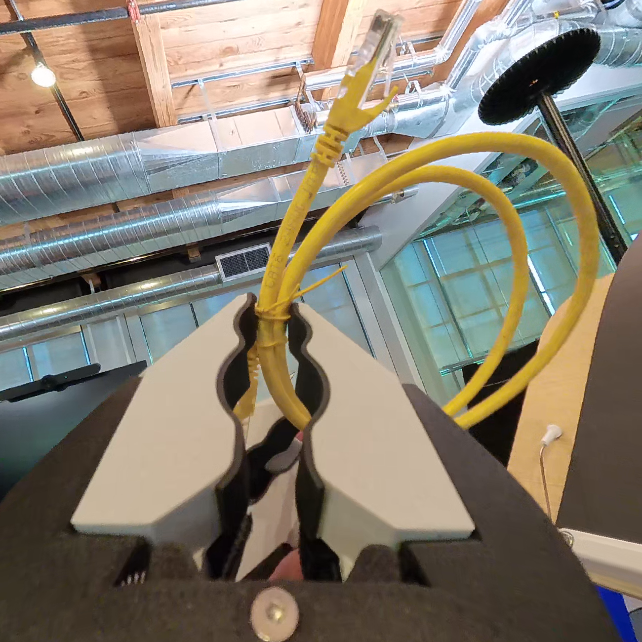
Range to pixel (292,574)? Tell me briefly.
The depth is 16.1cm.
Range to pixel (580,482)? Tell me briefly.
The depth is 27.5cm.
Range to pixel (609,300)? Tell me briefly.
The depth is 34.7cm.
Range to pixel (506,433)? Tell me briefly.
The depth is 123.3cm.
